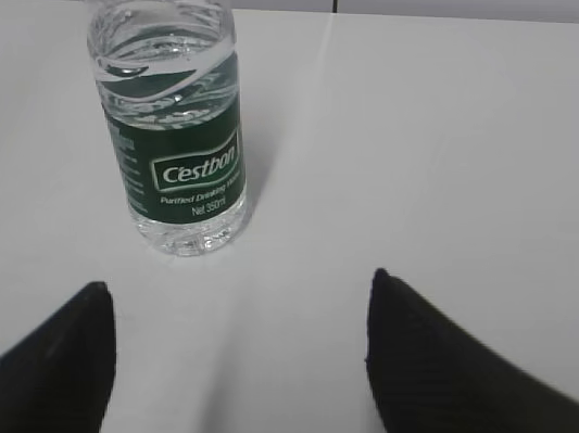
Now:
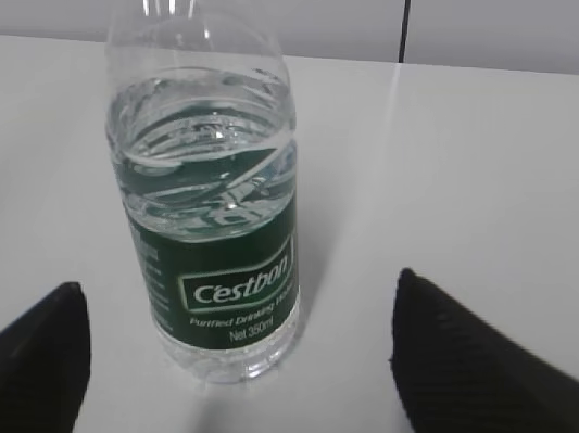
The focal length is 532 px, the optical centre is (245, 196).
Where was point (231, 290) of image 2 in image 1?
[192, 171]
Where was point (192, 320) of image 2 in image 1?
[162, 199]
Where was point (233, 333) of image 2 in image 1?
[194, 209]
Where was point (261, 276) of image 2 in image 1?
[214, 160]
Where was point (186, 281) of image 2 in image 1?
[156, 165]
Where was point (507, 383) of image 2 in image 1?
on the gripper
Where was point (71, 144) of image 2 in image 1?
[42, 89]
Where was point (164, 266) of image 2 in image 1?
[139, 154]
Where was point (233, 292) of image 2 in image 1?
[193, 172]
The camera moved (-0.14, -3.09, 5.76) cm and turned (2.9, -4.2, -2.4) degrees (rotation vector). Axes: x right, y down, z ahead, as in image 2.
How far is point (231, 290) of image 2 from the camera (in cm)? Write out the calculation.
Same point in image 1: (192, 171)
Lens distortion: small
Corrected for the turn = (192, 171) rotated by (-2.9, 4.2, 2.4) degrees = (232, 197)
Parallax in y = 197 − 290 = -93 px
Pixels from centre = 197 − 196 = 1 px
Depth = (focal length × move down − pixels from centre × move ahead) / parallax = (532 × (-3.09) − 1 × 5.76) / (-93) = (-1643.88 − 5.76) / (-93) = -1649.64 / (-93) = 17.7 cm
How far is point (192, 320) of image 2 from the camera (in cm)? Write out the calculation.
Same point in image 1: (162, 199)
Lens distortion: small
Corrected for the turn = (162, 199) rotated by (-2.9, 4.2, 2.4) degrees = (201, 223)
Parallax in y = 223 − 320 = -97 px
Pixels from centre = 223 − 196 = 27 px
Depth = (focal length × move down − pixels from centre × move ahead) / parallax = (532 × (-3.09) − 27 × 5.76) / (-97) = (-1643.88 − 155.52) / (-97) = -1799.4 / (-97) = 18.6 cm
